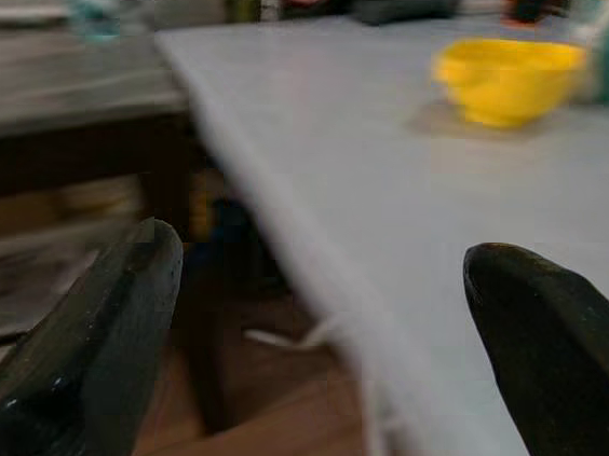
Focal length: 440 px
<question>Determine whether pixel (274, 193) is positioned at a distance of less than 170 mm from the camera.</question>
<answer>No.</answer>
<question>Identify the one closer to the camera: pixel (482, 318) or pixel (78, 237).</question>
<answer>Pixel (482, 318).</answer>
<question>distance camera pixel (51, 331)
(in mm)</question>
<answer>63 mm.</answer>
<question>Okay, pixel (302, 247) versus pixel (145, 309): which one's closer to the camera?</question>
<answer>Pixel (145, 309).</answer>
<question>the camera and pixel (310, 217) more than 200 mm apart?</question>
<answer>Yes.</answer>
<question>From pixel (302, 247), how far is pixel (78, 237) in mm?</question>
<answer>821 mm.</answer>
